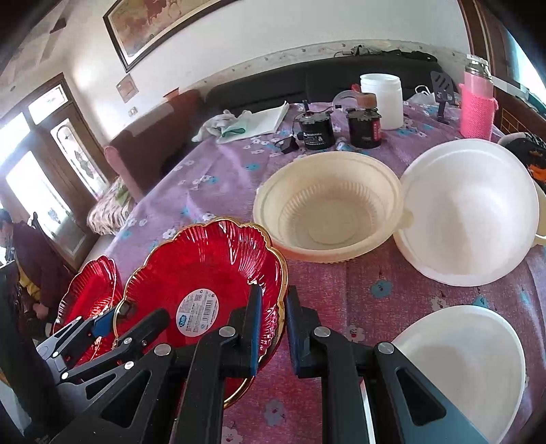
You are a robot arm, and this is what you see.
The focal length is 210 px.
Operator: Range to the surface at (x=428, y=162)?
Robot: around 16.3 centimeters
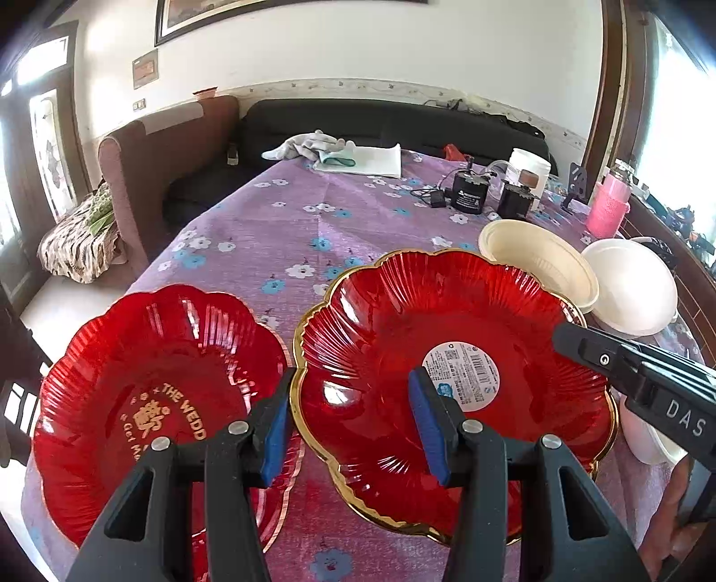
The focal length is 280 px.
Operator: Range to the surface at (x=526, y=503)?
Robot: around 5.2 centimeters
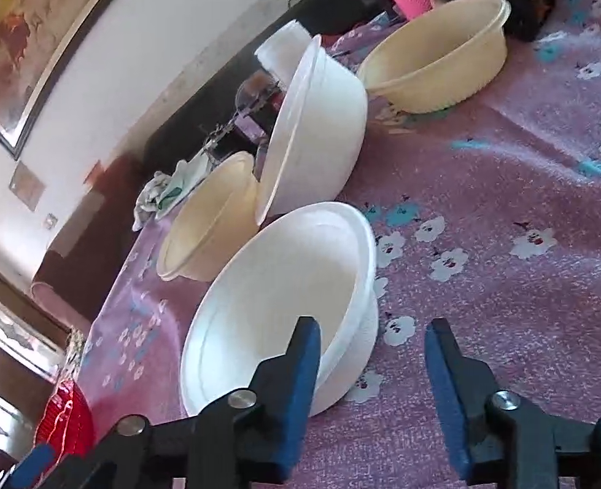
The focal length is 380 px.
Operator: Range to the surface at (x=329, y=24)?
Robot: around 134.1 centimeters
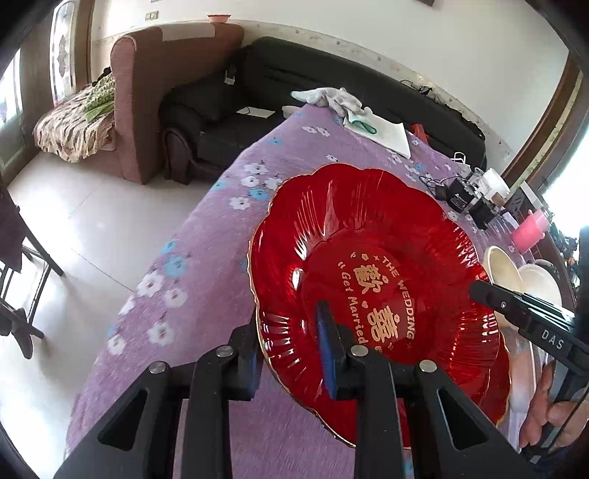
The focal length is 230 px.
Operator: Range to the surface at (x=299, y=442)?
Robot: around 11.7 centimeters
